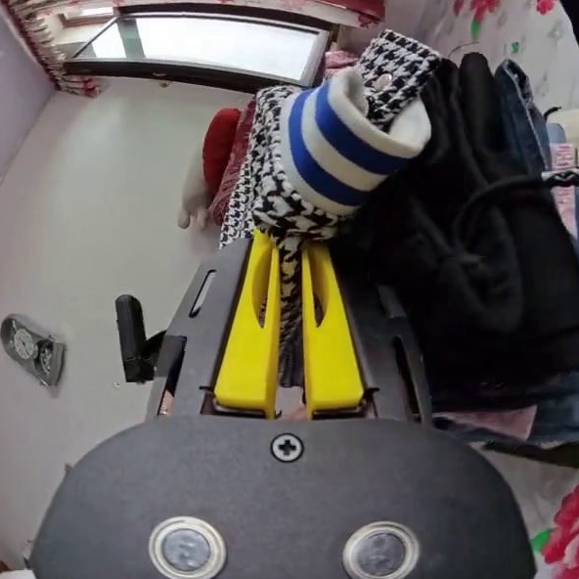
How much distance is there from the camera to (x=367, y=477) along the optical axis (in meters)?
0.05

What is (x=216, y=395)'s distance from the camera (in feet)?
0.22

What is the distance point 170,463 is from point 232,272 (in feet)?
0.20

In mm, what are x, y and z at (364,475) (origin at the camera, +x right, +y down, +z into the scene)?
(15, 37, 48)

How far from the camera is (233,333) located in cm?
7.8

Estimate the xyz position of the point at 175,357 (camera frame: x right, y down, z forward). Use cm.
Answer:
(-3.1, 2.0, 7.2)

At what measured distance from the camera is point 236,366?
0.07 m

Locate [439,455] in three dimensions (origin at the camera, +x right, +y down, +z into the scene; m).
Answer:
(0.032, 0.037, 0.049)

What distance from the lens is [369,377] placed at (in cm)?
6.9

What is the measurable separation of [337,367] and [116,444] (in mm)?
56

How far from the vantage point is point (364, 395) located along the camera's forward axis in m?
0.07

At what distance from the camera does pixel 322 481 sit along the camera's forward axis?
0.05 meters

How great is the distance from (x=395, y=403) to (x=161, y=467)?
0.178 ft

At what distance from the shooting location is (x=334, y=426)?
0.180ft

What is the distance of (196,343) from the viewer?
75 mm

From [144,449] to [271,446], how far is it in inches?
1.05
